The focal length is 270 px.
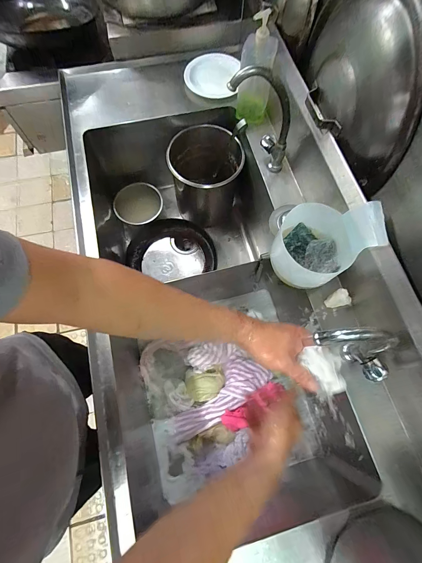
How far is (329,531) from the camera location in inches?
18.98

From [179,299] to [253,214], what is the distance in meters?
0.673

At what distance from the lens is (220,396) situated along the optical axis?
78.5cm

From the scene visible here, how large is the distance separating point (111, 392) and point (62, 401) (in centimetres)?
15.0

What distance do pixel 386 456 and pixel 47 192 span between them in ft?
6.954

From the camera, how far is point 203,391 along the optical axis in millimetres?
792

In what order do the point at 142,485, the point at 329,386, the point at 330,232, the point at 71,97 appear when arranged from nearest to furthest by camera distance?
1. the point at 329,386
2. the point at 330,232
3. the point at 142,485
4. the point at 71,97

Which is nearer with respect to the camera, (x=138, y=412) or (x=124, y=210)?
(x=138, y=412)

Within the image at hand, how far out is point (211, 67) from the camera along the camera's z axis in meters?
0.855

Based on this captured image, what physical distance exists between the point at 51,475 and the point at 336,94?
0.791 metres

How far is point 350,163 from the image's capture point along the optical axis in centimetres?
57.0

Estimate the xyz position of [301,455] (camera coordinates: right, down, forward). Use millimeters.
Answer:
(258, 496, 774)

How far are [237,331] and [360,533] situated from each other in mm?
418

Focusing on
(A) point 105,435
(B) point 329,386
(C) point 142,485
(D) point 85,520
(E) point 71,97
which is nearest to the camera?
(B) point 329,386

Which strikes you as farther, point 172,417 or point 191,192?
point 191,192

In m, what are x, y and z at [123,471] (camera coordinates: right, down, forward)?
(-0.167, 0.362, 0.517)

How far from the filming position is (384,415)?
54.7 centimetres

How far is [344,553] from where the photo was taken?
445 millimetres

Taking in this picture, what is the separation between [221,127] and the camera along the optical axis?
0.860 m

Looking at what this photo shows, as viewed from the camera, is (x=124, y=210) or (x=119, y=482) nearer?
(x=119, y=482)

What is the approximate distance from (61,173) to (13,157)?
13.56 inches

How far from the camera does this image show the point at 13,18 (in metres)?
1.004

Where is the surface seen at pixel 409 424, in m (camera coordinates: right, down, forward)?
(0.392, 0.282, 0.534)
